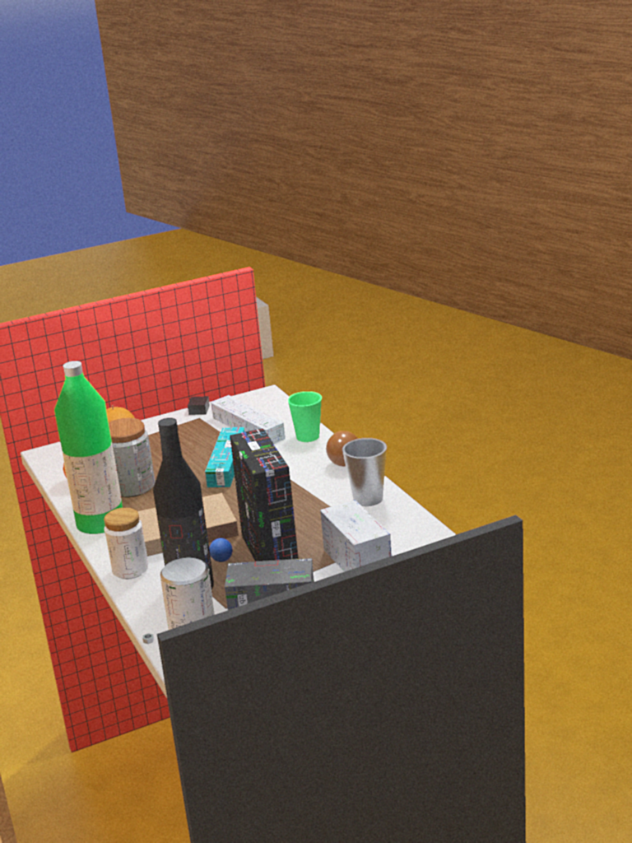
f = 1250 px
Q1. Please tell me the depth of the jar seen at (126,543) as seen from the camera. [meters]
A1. Relative to the camera, the jar seen at (126,543) sits at a depth of 2.05 m.

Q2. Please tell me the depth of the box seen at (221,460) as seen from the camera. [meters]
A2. Relative to the camera, the box seen at (221,460) sits at a depth of 2.38 m.

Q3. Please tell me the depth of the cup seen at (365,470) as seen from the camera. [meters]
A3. Relative to the camera, the cup seen at (365,470) sits at a depth of 2.21 m.

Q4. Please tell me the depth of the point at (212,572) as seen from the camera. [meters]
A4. Relative to the camera, the point at (212,572) sits at a depth of 2.05 m.

